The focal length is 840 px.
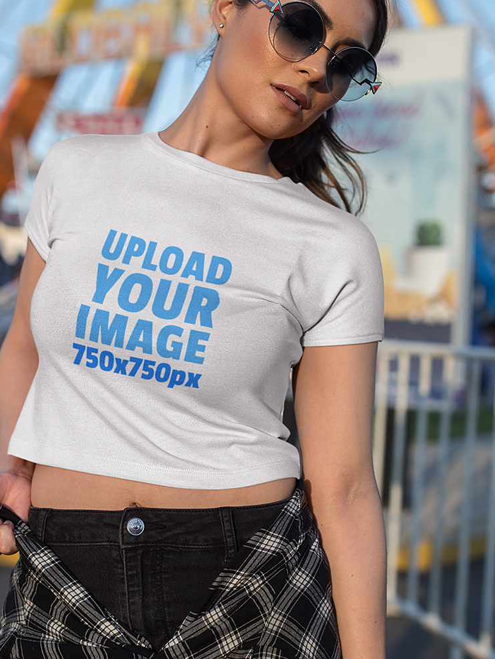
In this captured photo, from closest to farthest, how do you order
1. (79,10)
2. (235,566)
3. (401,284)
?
(235,566)
(401,284)
(79,10)

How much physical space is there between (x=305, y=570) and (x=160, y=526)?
206 millimetres

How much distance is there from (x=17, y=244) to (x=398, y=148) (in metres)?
31.8

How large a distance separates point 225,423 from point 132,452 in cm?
13

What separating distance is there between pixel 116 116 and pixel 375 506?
15.2m

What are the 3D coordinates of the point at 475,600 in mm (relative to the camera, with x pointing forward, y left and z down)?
(4228, -1151, 1368)

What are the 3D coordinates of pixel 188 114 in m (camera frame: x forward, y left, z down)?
(1.34, 0.09, -0.34)

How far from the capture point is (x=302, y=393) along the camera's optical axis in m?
1.23

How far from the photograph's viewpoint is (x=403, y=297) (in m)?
5.98

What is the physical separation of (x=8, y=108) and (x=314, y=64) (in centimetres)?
1943

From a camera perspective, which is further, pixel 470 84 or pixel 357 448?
pixel 470 84

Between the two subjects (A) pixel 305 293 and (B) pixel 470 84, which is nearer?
(A) pixel 305 293

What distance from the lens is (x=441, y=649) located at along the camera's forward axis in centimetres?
366

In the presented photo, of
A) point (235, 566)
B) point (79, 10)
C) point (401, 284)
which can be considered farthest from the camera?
point (79, 10)

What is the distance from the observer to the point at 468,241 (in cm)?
612

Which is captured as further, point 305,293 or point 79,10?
point 79,10

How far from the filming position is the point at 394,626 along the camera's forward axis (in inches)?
153

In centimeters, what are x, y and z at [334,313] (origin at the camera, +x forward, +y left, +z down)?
(118, -12, -2)

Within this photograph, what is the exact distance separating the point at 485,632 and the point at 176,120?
2556 mm

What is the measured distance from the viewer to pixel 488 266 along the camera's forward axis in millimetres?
15308

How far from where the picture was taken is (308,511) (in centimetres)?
121

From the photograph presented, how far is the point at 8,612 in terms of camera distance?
116cm

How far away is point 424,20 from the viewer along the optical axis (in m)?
17.6
